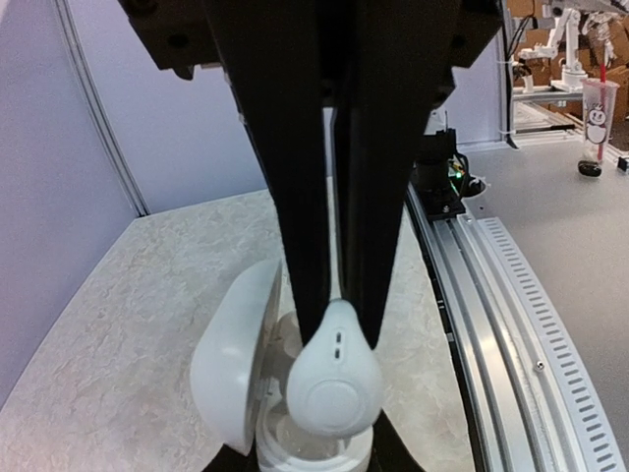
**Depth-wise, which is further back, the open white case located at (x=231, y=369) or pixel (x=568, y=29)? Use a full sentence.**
Seen from the camera, of the open white case located at (x=231, y=369) and pixel (x=568, y=29) the further one is pixel (x=568, y=29).

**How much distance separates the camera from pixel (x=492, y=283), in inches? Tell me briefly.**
The distance from the camera to pixel (x=492, y=283) is 15.1 in.

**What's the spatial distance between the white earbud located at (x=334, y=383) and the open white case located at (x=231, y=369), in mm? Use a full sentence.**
The distance separating the white earbud located at (x=334, y=383) and the open white case located at (x=231, y=369) is roughly 22 mm.

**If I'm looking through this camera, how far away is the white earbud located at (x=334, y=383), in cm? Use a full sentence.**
In camera coordinates, the white earbud located at (x=334, y=383) has a depth of 4.8 cm.

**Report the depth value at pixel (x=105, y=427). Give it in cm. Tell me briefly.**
The range from the camera to pixel (x=105, y=427) is 32.0 cm.

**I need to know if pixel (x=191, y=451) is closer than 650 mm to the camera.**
yes

